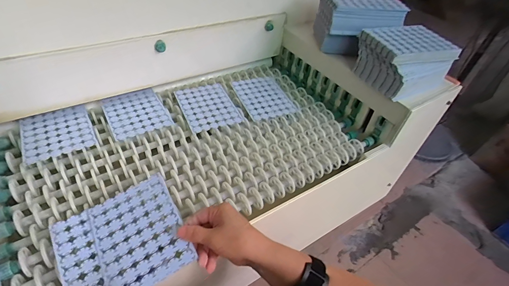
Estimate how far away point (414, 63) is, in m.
0.546
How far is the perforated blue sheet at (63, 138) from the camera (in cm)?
55.1
